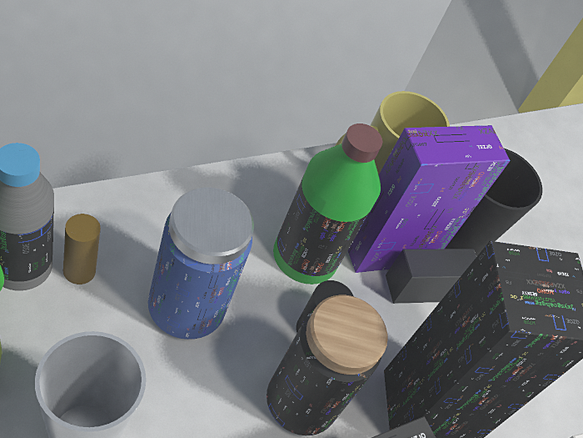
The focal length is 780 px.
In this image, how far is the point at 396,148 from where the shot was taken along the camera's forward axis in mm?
662

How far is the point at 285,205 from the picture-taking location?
78.1 centimetres

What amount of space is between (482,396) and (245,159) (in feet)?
1.16

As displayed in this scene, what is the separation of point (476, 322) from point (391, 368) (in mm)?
163

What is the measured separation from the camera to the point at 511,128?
0.94m

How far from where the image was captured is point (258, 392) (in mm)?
657

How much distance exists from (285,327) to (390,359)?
10.1 cm

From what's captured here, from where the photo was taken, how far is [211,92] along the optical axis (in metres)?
1.19

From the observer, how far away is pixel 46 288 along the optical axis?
0.66 m

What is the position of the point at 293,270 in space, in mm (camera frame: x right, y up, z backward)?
(2, -48, -722)

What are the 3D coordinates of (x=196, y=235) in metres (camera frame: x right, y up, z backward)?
(-0.069, -0.012, -0.569)

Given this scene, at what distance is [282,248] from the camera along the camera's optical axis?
0.72m

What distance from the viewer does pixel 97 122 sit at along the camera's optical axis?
1149mm

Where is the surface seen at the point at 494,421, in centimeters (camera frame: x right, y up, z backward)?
(16.1, -16.1, -61.7)

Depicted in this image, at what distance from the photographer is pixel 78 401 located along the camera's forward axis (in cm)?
60.3

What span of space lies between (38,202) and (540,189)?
0.45 m
